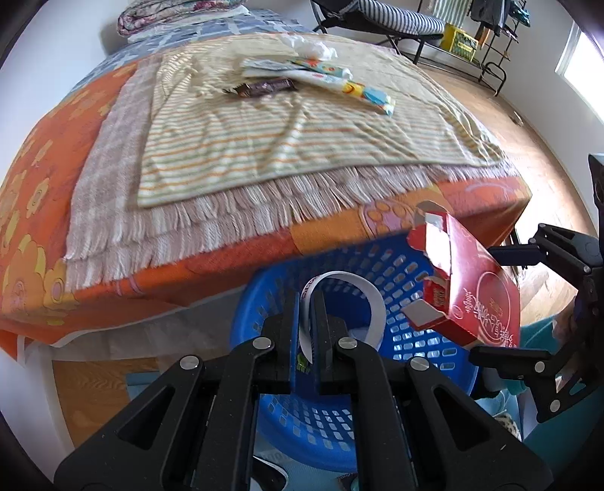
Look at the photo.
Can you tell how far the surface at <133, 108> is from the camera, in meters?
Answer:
About 0.219 meters from the camera.
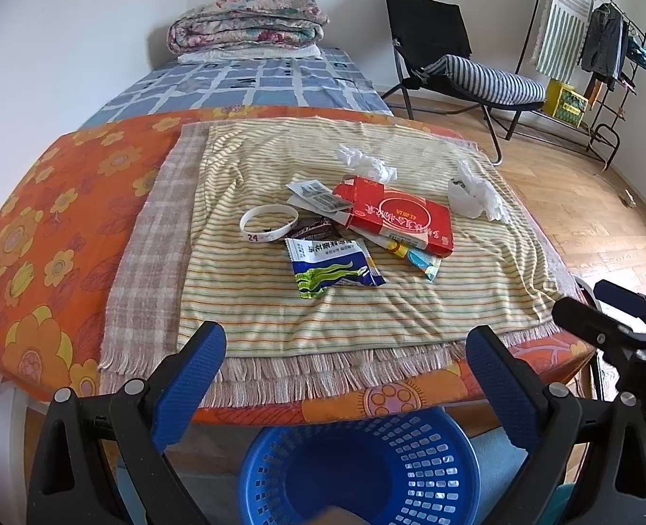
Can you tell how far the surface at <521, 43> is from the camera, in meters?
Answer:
About 1.278 meters from the camera.
